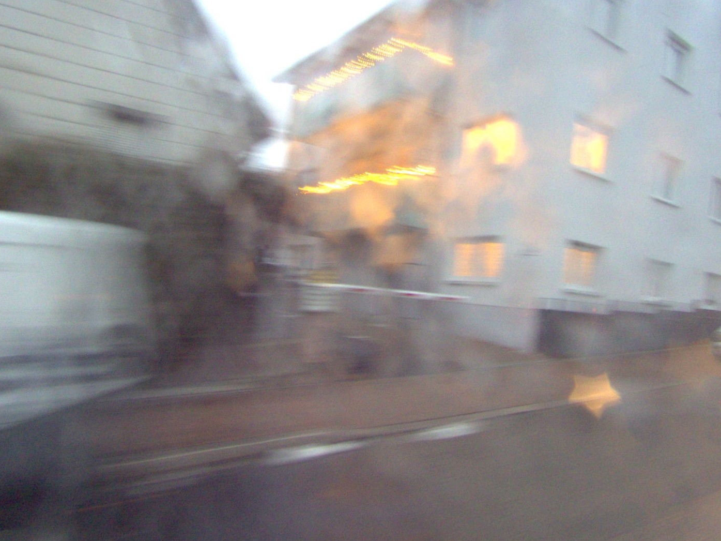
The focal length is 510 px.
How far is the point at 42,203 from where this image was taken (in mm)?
4750

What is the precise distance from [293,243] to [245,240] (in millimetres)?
693

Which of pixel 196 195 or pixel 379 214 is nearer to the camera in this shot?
pixel 196 195

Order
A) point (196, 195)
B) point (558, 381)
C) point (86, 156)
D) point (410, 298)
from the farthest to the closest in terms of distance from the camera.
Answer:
point (410, 298), point (558, 381), point (196, 195), point (86, 156)

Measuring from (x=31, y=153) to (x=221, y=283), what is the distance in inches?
92.4

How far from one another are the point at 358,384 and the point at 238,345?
1745 millimetres

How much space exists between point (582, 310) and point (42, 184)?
35.0 feet

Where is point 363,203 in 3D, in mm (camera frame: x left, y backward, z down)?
(-55, -13830, -1736)

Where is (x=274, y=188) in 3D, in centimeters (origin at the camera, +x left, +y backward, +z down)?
(111, -651, -102)

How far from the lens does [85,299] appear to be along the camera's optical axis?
85.5 inches

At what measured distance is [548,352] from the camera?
10797mm

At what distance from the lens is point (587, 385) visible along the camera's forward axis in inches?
328

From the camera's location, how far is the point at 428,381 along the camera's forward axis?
7558 millimetres

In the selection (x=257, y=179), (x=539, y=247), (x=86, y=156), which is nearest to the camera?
(x=86, y=156)

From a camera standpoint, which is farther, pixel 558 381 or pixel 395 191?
pixel 395 191

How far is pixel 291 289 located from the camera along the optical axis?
25.6ft

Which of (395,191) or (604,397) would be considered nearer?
(604,397)

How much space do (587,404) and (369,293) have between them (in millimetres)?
3576

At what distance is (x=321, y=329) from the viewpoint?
7812mm

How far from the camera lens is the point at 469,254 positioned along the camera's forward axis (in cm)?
1259

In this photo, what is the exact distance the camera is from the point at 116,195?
17.0ft

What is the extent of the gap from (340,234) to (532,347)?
292 inches

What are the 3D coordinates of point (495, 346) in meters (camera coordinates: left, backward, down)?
(-2.84, -11.07, 1.56)
